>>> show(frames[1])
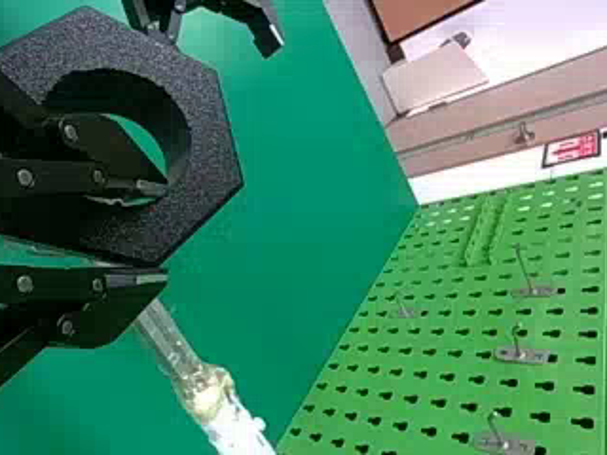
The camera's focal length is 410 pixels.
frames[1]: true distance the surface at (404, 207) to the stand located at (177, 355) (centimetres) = 95.4
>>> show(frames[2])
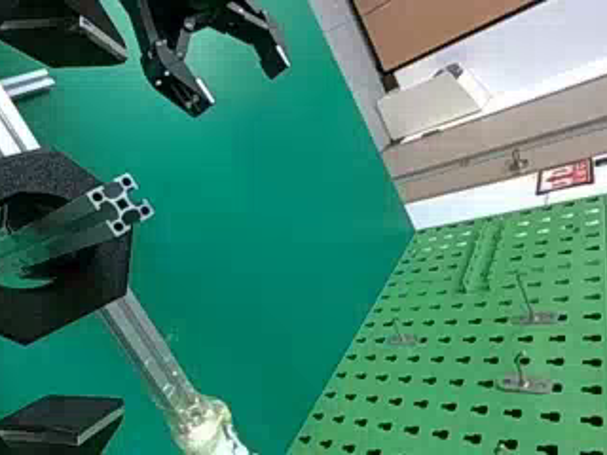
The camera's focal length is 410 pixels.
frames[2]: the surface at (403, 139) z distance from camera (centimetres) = 281.9
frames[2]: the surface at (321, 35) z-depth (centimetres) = 106.1
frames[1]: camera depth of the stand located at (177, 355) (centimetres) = 31.6
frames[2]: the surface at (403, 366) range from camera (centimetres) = 76.8
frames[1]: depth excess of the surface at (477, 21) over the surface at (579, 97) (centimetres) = 115.6
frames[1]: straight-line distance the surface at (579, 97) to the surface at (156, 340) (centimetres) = 173.0
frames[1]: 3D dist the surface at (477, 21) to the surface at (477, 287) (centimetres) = 247.8
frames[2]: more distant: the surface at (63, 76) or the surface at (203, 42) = surface at (203, 42)
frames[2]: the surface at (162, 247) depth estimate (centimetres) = 65.4
